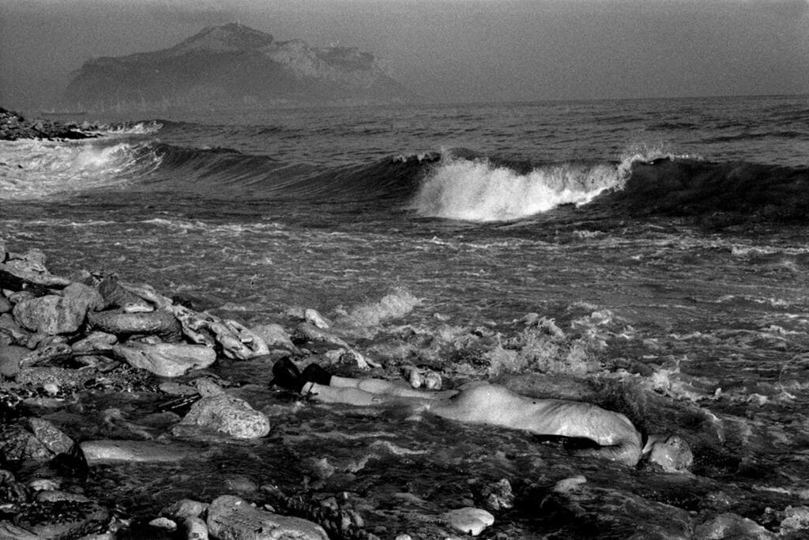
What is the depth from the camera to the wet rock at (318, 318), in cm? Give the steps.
Edges: (303, 312), (330, 326)
Real span across the view ≈ 35.0 cm
Apparent span = √((330 − 303)² + (326 − 312)²) = 30 px
Focal length ≈ 700 px
Depth = focal length × real span ÷ apparent span = 700 × 35.0 ÷ 30 = 816.7 cm
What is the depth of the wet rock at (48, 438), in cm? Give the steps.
Edges: (28, 418), (69, 451)
Real span across the view ≈ 33.2 cm
Apparent span = √((69 − 28)² + (451 − 418)²) = 53 px
Depth = focal length × real span ÷ apparent span = 700 × 33.2 ÷ 53 = 438.5 cm
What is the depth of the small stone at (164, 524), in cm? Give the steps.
Edges: (149, 521), (176, 527)
Real span across the view ≈ 14.5 cm
Apparent span = √((176 − 149)² + (527 − 521)²) = 28 px
Depth = focal length × real span ÷ apparent span = 700 × 14.5 ÷ 28 = 362.5 cm
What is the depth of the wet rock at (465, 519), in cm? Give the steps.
Edges: (446, 512), (490, 526)
Real span across the view ≈ 24.9 cm
Apparent span = √((490 − 446)² + (526 − 512)²) = 46 px
Depth = focal length × real span ÷ apparent span = 700 × 24.9 ÷ 46 = 378.9 cm
